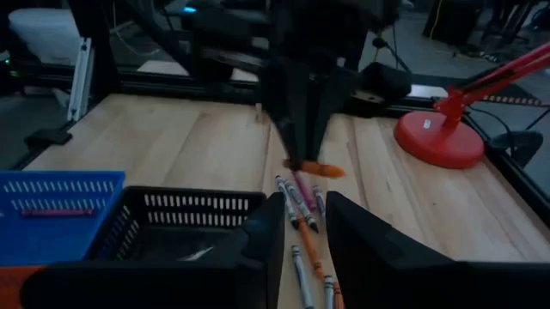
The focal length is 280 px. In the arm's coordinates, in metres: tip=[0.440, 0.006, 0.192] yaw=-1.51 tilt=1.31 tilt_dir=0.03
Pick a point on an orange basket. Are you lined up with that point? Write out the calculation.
Orange basket: at (14, 275)
Spot straight below the gripper: below the image
Error right in the image ≈ -0.210 m
Error up in the image ≈ 0.047 m
Image right, in the arm's axes = (cos(yaw), sin(yaw)) = (cos(-1.51), sin(-1.51)) = (0.061, -0.998)
Image up, in the arm's axes = (-sin(yaw), cos(yaw)) = (0.998, 0.061)
Move = error right × image right + error up × image up = -0.210 × (0.061, -0.998) + 0.047 × (0.998, 0.061) = (0.034, 0.212) m
Target = tip + move = (0.440, 0.006) + (0.034, 0.212) = (0.474, 0.218) m
Length of the move = √(0.034² + 0.212²) = 0.215 m
Lined up (within 0.02 m)? 0.215 ≥ 0.02, so no
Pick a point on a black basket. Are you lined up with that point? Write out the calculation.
Black basket: at (165, 223)
Spot straight below the gripper: below the image
Error right in the image ≈ -0.125 m
Error up in the image ≈ 0.138 m
Image right, in the arm's axes = (cos(yaw), sin(yaw)) = (cos(-1.51), sin(-1.51)) = (0.061, -0.998)
Image up, in the arm's axes = (-sin(yaw), cos(yaw)) = (0.998, 0.061)
Move = error right × image right + error up × image up = -0.125 × (0.061, -0.998) + 0.138 × (0.998, 0.061) = (0.130, 0.133) m
Target = tip + move = (0.440, 0.006) + (0.130, 0.133) = (0.570, 0.139) m
Length of the move = √(0.130² + 0.133²) = 0.186 m
Lined up (within 0.02 m)? 0.186 ≥ 0.02, so no
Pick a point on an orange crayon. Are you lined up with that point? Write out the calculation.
Orange crayon: at (321, 170)
Spot straight below the gripper: below the image
Error right in the image ≈ 0.024 m
Error up in the image ≈ 0.075 m
Image right, in the arm's axes = (cos(yaw), sin(yaw)) = (cos(-1.51), sin(-1.51)) = (0.061, -0.998)
Image up, in the arm's axes = (-sin(yaw), cos(yaw)) = (0.998, 0.061)
Move = error right × image right + error up × image up = 0.024 × (0.061, -0.998) + 0.075 × (0.998, 0.061) = (0.076, -0.019) m
Target = tip + move = (0.440, 0.006) + (0.076, -0.019) = (0.516, -0.013) m
Length of the move = √(0.076² + (-0.019)²) = 0.078 m
Lined up (within 0.02 m)? 0.078 ≥ 0.02, so no
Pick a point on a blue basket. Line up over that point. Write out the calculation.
Blue basket: at (43, 240)
Spot straight below the gripper: below the image
Error right in the image ≈ -0.249 m
Error up in the image ≈ 0.111 m
Image right, in the arm's axes = (cos(yaw), sin(yaw)) = (cos(-1.51), sin(-1.51)) = (0.061, -0.998)
Image up, in the arm's axes = (-sin(yaw), cos(yaw)) = (0.998, 0.061)
Move = error right × image right + error up × image up = -0.249 × (0.061, -0.998) + 0.111 × (0.998, 0.061) = (0.096, 0.255) m
Target = tip + move = (0.440, 0.006) + (0.096, 0.255) = (0.536, 0.261) m
Length of the move = √(0.096² + 0.255²) = 0.272 m
Lined up before moving (within 0.02 m)? 0.272 ≥ 0.02, so no
